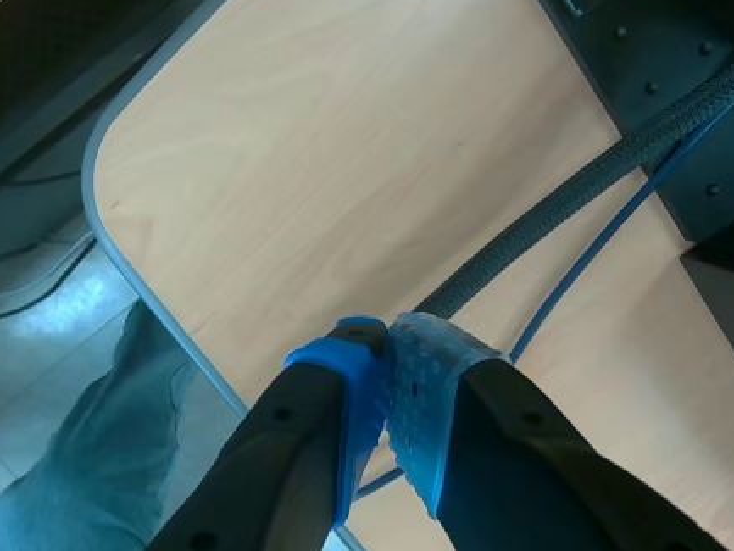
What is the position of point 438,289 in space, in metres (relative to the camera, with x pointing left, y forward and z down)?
(-0.034, 0.326, 0.007)

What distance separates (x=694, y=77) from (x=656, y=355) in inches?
5.54

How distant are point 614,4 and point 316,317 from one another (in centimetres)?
20.6

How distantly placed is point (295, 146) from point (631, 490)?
0.912ft

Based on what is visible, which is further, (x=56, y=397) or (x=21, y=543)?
(x=56, y=397)

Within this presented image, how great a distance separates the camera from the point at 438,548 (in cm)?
36.9

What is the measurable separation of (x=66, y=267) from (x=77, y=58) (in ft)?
2.118

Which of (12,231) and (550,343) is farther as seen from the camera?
(12,231)

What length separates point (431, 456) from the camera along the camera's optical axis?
114 mm

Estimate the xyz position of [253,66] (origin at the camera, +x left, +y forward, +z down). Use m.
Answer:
(0.055, 0.325, -0.100)

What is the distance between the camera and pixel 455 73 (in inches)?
13.10

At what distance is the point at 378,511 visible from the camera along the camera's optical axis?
362 mm

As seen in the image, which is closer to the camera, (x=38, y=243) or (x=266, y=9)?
(x=266, y=9)

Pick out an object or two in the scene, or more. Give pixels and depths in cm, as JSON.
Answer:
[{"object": "wooden desk", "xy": [339, 156], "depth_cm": 33.5}]

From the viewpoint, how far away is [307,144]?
0.333 meters

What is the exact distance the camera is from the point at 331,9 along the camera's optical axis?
32.4cm

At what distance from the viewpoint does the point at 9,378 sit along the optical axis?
107.5 centimetres

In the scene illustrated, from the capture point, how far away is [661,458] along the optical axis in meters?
0.372
